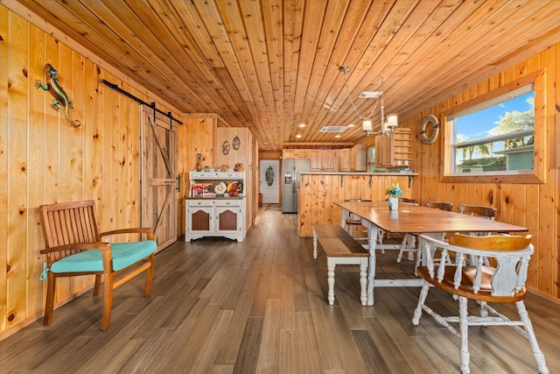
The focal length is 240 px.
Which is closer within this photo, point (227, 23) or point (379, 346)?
point (379, 346)

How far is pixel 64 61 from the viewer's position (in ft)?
7.13

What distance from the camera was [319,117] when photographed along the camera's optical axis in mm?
5105

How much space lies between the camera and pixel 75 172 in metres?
2.30

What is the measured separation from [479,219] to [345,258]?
135 cm

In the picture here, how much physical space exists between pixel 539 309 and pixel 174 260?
3918 mm

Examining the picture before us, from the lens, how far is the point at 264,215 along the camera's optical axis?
769 centimetres

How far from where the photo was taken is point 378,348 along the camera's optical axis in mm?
1583

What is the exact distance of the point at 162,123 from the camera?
13.0 feet

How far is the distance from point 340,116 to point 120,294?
4.57 meters

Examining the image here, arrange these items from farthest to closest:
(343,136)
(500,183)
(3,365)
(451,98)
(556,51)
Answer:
(343,136) > (451,98) > (500,183) > (556,51) > (3,365)

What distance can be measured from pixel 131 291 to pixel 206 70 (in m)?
2.55

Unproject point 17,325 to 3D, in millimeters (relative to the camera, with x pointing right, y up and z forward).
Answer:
(-1930, -1018, 1776)

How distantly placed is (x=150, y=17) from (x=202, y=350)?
250 centimetres

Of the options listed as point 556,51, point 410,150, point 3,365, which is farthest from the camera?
point 410,150

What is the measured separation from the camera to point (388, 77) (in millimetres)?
3072

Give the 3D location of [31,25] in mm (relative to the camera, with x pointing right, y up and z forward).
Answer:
(-1943, 1256, 1883)

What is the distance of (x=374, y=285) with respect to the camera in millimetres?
2121

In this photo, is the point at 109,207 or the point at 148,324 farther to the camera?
the point at 109,207

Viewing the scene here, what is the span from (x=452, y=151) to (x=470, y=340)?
2.94 m

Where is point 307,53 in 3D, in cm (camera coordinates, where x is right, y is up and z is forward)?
(28, 137, 248)

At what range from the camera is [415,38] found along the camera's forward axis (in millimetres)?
2209

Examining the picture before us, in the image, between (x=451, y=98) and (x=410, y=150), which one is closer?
(x=451, y=98)
